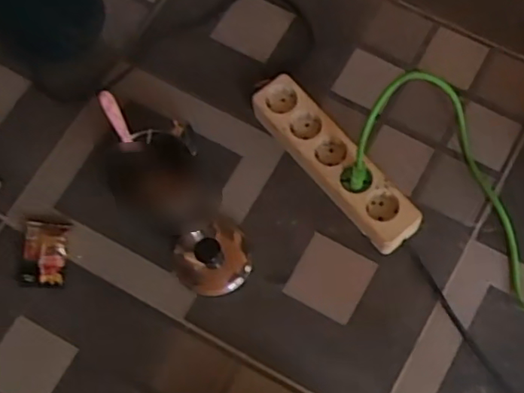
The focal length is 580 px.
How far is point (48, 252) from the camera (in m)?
0.67
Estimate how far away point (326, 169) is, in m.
0.67
